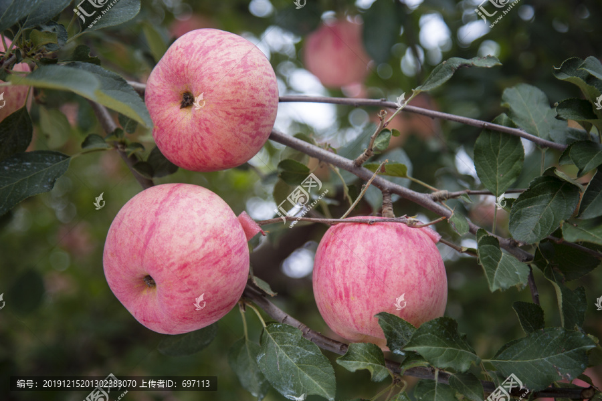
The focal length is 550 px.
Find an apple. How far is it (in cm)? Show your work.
Pixel: (178, 257)
Edges: (151, 329), (203, 188)
Span in pixels = √((203 − 151)² + (329 − 188)²) = 150 px
True span ≈ 8.5 cm
Depth = focal length × true span ÷ span in pixels = 550 × 8.5 ÷ 150 = 31.2 cm
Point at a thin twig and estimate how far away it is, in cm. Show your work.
Pixel: (428, 113)
Edges: (281, 97), (564, 145)
Span in pixels = √((564 − 281)² + (145 − 97)²) = 287 px
True span ≈ 18.8 cm
Depth = focal length × true span ÷ span in pixels = 550 × 18.8 ÷ 287 = 36.0 cm
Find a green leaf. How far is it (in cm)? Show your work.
Pixel: (89, 87)
Edges: (8, 77), (146, 107)
Span in pixels = √((146 − 8)² + (107 − 77)²) = 141 px
True span ≈ 6.6 cm
Depth = focal length × true span ÷ span in pixels = 550 × 6.6 ÷ 141 = 25.7 cm
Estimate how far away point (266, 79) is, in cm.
32.8
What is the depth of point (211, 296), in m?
0.309
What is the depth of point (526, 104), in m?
0.393
